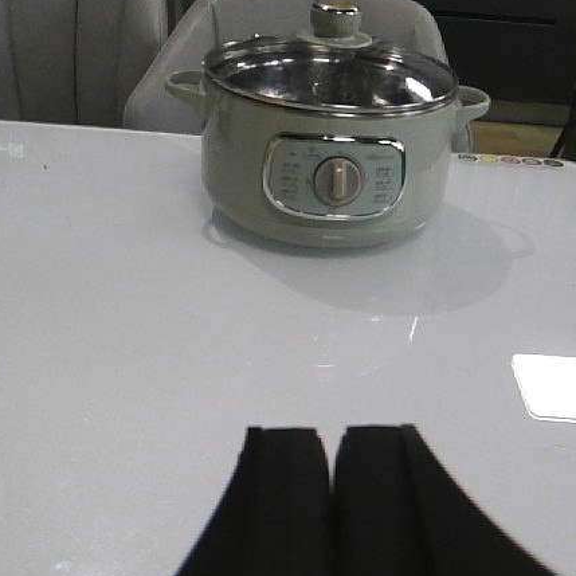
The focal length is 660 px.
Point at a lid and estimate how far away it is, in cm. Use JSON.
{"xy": [345, 71], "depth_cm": 61.9}
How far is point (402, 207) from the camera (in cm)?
58.8
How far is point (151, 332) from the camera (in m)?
0.502
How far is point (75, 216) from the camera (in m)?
0.644
